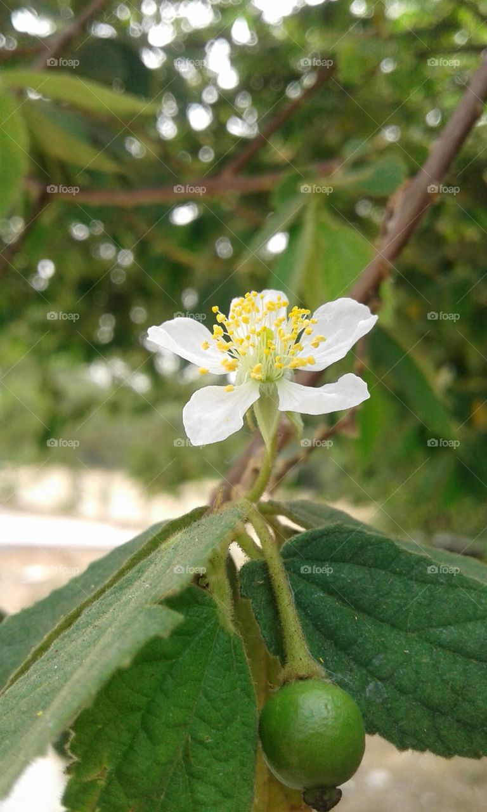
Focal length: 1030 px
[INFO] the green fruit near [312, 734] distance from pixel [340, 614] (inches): 0.6
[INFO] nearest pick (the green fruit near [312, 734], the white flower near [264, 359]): green fruit
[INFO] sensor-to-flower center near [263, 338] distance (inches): 4.5
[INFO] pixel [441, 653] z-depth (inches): 3.8
